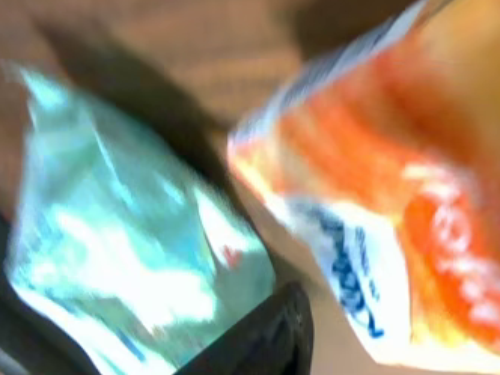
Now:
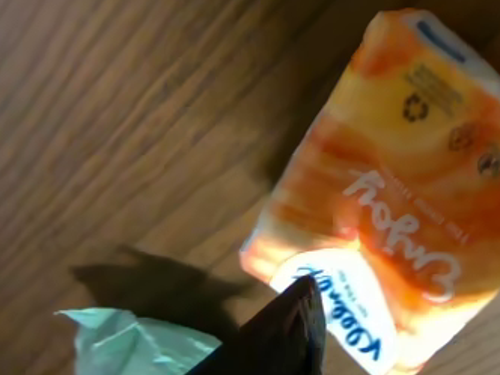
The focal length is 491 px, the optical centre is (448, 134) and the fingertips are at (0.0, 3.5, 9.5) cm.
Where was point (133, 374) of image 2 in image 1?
[83, 190]
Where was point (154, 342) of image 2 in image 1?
[111, 163]
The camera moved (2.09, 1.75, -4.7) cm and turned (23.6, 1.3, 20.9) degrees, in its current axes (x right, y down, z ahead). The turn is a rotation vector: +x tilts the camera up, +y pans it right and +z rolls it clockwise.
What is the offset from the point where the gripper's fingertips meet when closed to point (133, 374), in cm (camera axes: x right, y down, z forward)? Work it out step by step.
Same point in image 1: (83, 190)
Lens distortion: small
With the camera's turn undone = (83, 190) rotated by (-23.6, -1.3, -20.9) degrees = (79, 591)
Parallax in y = 591 - 374 = 217 px
Pixels from centre = 591 - 134 = 457 px
Depth = (focal length * move down - pixels from centre * move ahead) / parallax = (491 * 1.75 - 457 * (-4.7)) / 217 = (859.25 - (-2147.9)) / 217 = 3007.15 / 217 = 13.9 cm
Right of the camera ≈ -9.1 cm
Down from the camera ≈ 6.9 cm
From the fingertips = (right, down, depth) - fingertips = (-9.1, 6.9, 13.9) - (0.0, 3.5, 9.5) = (-9.1, 3.4, 4.4) cm
Between the fingers? no
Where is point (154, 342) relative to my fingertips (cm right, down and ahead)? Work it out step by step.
Same point in image 1: (111, 163)
Lens distortion: small
With the camera's turn undone = (111, 163) rotated by (-23.6, -1.3, -20.9) degrees = (111, 537)
Parallax in y = 537 - 342 = 195 px
Pixels from centre = 537 - 134 = 403 px
Depth = (focal length * move down - pixels from centre * move ahead) / parallax = (491 * 1.75 - 403 * (-4.7)) / 195 = (859.25 - (-1894.1)) / 195 = 2753.35 / 195 = 14.1 cm
Right of the camera ≈ -8.6 cm
Down from the camera ≈ 6.1 cm
From the fingertips = (right, down, depth) - fingertips = (-8.6, 6.1, 14.1) - (0.0, 3.5, 9.5) = (-8.6, 2.6, 4.6) cm
Between the fingers? no
